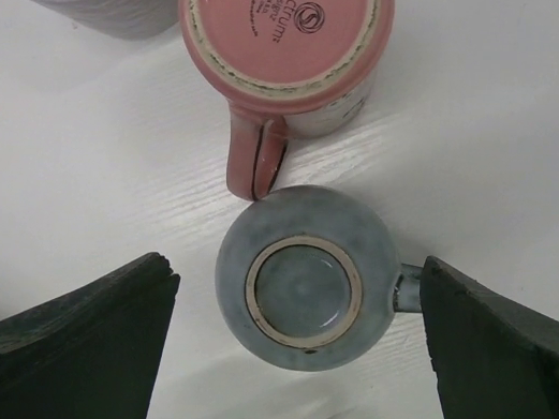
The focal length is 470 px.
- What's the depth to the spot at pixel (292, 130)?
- That's 249 millimeters.
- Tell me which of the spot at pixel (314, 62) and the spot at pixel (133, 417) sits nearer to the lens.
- Closer: the spot at pixel (133, 417)
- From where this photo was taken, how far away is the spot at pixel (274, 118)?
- It's roughly 199 millimeters from the lens.
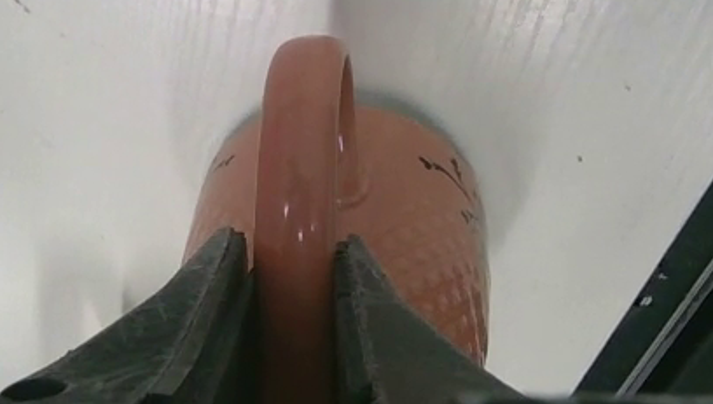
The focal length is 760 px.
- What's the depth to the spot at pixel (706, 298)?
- That's 241 millimeters.
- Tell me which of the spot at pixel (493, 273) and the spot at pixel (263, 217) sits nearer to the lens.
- Closer: the spot at pixel (263, 217)
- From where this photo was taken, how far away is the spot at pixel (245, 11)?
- It's roughly 190 millimeters from the lens.
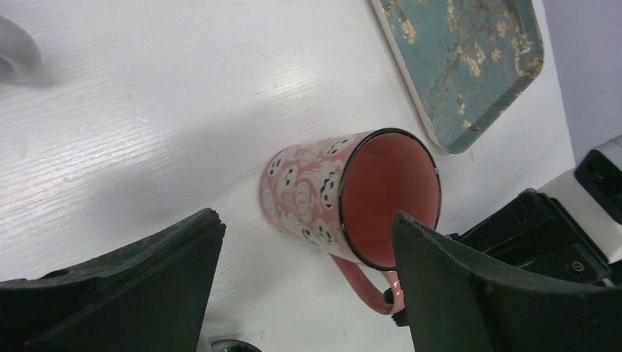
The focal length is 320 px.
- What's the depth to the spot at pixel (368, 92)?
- That's 334 millimeters.
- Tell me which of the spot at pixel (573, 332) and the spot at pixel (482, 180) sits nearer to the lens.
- Closer: the spot at pixel (573, 332)
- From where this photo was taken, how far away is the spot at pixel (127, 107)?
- It's roughly 221 millimeters from the lens.
